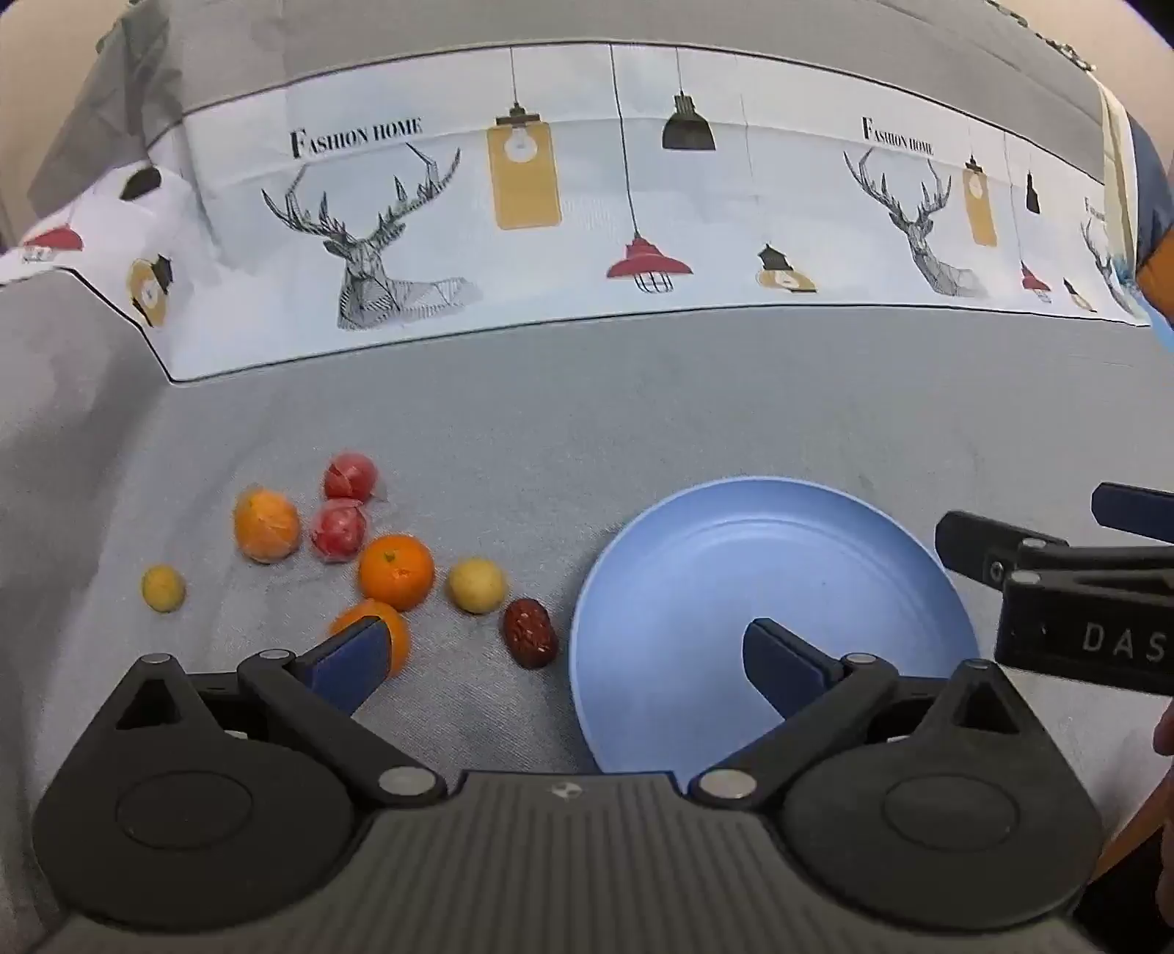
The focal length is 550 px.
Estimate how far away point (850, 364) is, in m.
0.40
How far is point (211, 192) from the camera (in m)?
0.39
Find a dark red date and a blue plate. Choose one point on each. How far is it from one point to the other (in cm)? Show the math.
Dark red date: pixel (529, 632), depth ≈ 23.9 cm
Blue plate: pixel (771, 558), depth ≈ 27.1 cm
Offset in the image plane ≈ 12.6 cm
Depth offset = 27.1 - 23.9 = 3.2 cm
Total distance = √(offset in the image plane² + depth offset²) = √(12.6² + 3.2²) = 13.0 cm
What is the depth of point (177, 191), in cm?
37.1
